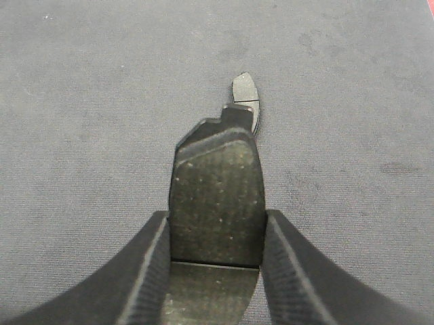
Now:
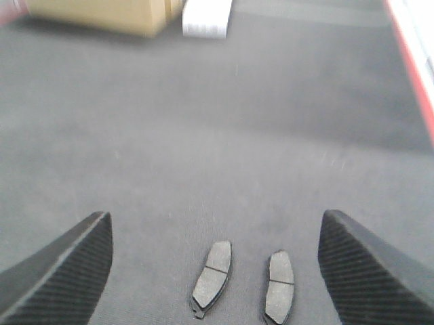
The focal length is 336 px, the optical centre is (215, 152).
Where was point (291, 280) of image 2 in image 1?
[256, 97]
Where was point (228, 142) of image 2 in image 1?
out of view
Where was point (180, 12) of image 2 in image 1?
out of view
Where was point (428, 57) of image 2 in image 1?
out of view
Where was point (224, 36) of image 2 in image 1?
out of view
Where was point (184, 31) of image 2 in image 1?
out of view
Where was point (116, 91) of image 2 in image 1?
out of view
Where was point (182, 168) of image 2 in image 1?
[124, 15]
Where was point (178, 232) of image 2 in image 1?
[135, 80]
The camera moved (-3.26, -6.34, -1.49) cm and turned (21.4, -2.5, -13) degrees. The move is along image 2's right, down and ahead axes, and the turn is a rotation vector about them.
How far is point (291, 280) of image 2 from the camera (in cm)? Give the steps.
In image 1: (256, 97)
Lens distortion: small
Corrected for the turn = (256, 97) rotated by (-21.4, 2.5, 13) degrees = (269, 236)
Parallax in y = 236 − 280 = -44 px
Pixels from centre = 236 − 152 = 84 px
Depth = (focal length × move down − pixels from centre × move ahead) ÷ parallax = (336 × (-6.34) − 84 × (-1.49)) ÷ (-44) = (-2130.24 − (-125.16)) ÷ (-44) = -2005.08 ÷ (-44) = 45.6 cm
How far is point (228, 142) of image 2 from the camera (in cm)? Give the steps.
In image 1: out of view, so can't triangulate
Depth ≈ 68.2 cm
